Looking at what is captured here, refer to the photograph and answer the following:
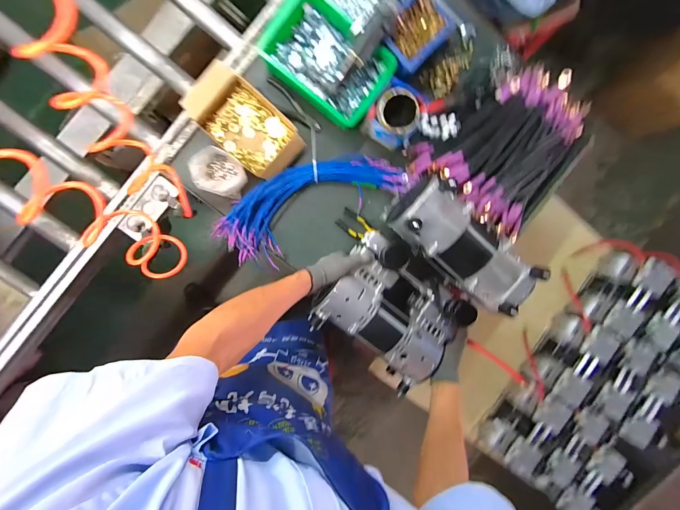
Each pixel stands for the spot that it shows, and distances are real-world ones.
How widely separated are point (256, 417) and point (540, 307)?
1.315 m

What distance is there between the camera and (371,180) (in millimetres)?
708

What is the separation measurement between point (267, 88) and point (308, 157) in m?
0.176

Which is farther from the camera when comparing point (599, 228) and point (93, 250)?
point (599, 228)

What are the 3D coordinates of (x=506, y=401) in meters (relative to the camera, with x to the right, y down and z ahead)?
(0.674, 0.591, 1.222)

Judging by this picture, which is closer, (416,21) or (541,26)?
(416,21)

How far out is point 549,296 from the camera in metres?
1.289

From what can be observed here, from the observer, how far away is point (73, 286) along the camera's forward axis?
0.688m

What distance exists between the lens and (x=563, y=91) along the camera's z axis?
0.704 meters

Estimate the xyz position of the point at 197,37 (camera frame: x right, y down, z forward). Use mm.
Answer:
(-455, -692, 963)

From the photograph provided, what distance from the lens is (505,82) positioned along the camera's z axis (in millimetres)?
734

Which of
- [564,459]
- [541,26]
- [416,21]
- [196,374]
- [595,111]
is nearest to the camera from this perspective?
[196,374]

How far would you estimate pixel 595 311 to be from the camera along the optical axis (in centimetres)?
118.5

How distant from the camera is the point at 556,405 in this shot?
44.74 inches

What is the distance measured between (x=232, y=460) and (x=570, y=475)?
1556 millimetres

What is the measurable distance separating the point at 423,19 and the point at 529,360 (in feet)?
4.288

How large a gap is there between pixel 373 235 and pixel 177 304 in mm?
1122

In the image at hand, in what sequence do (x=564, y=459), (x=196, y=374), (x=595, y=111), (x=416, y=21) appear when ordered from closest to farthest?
(x=196, y=374)
(x=416, y=21)
(x=564, y=459)
(x=595, y=111)

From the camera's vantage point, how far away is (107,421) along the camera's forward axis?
0.227 metres

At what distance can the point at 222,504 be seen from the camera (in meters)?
0.210

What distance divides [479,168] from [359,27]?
41.0 cm

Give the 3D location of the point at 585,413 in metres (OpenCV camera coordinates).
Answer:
(0.966, 0.622, 1.187)

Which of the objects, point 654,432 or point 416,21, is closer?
point 416,21
